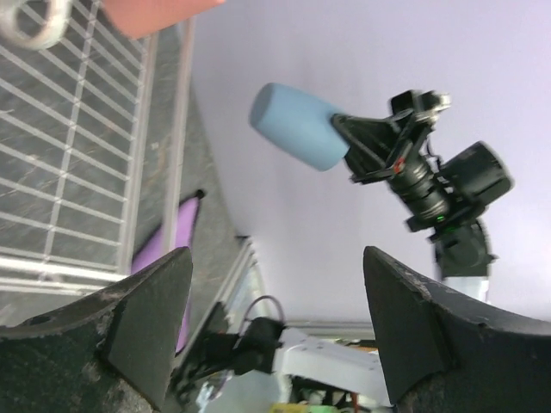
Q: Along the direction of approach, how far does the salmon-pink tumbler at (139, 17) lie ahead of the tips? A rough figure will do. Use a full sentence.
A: Measured along the approach axis, the fingertips are short of the salmon-pink tumbler at (139, 17) by 34 cm.
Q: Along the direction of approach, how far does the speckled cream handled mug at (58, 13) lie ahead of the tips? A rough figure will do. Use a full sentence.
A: Measured along the approach axis, the fingertips are short of the speckled cream handled mug at (58, 13) by 19 cm.
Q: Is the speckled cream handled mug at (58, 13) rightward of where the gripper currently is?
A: No
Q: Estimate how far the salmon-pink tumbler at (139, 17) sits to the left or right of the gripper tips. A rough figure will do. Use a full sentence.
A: Centering the tool tip on the salmon-pink tumbler at (139, 17) calls for a sideways translation of 16 cm to the left.
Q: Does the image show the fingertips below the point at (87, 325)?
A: No.
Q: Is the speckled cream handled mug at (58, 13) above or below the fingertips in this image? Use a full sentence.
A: The speckled cream handled mug at (58, 13) appears above the fingertips in the image.
